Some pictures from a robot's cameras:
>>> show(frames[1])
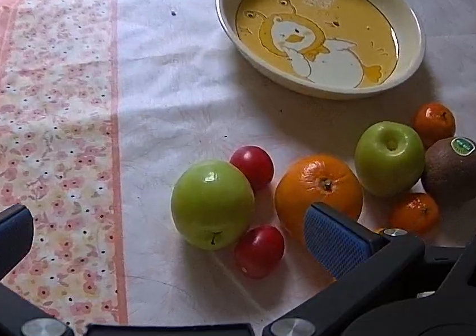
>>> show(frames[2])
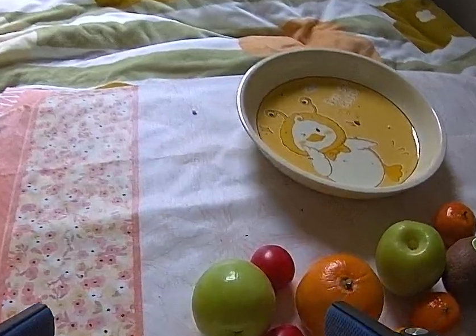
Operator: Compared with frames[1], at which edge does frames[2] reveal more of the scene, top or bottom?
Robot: Top.
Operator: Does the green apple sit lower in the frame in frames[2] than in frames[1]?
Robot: Yes.
